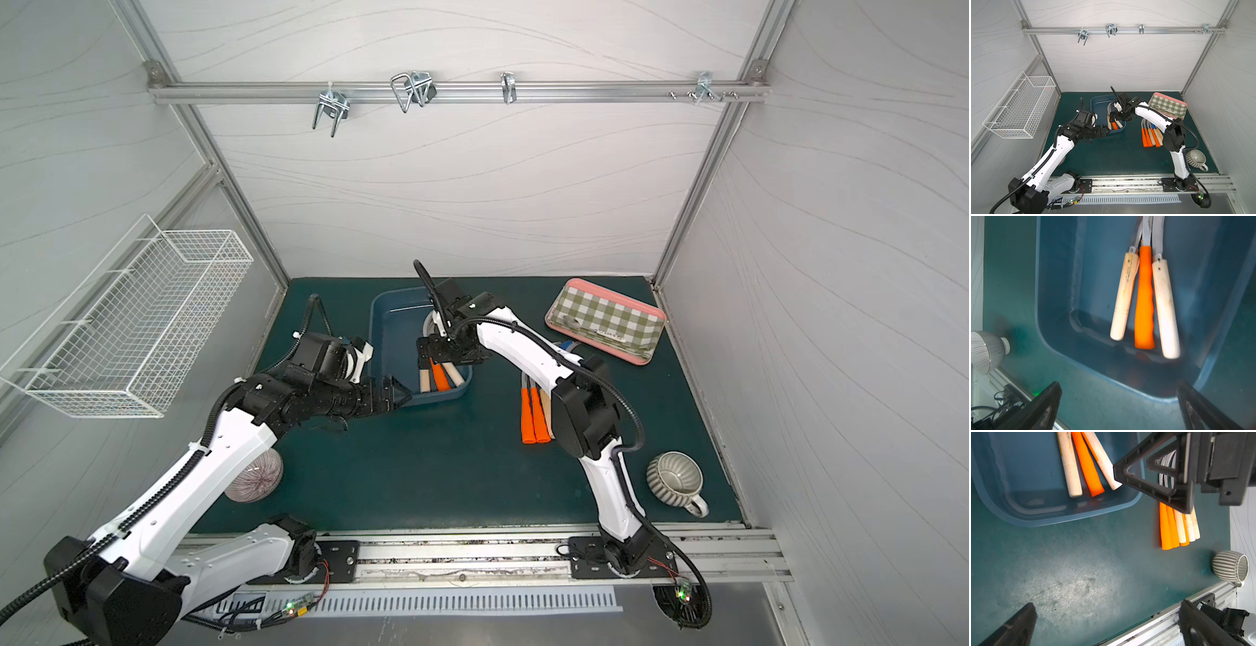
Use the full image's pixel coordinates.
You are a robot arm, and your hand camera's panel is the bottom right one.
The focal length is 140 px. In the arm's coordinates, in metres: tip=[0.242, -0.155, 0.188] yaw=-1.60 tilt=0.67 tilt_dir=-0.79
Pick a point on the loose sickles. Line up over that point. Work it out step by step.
Loose sickles: at (1176, 528)
Spot straight below the gripper: (1056, 564)
Offset right in the picture ≈ 0.315 m
Offset up in the picture ≈ 0.068 m
Picture right, in the arm's axes = (cos(yaw), sin(yaw)) = (cos(-1.60), sin(-1.60)) = (-0.029, -1.000)
Picture up, in the arm's axes = (-sin(yaw), cos(yaw)) = (1.000, -0.029)
Move = offset right × picture right + offset up × picture up = 0.315 × (-0.029, -1.000) + 0.068 × (1.000, -0.029) = (0.059, -0.317) m
Target = tip + move = (0.242, -0.155) + (0.059, -0.317) = (0.301, -0.472) m
Distance to move = √(0.059² + (-0.317)²) = 0.322 m
Already lined up (within 0.02 m)? 0.322 ≥ 0.02, so no
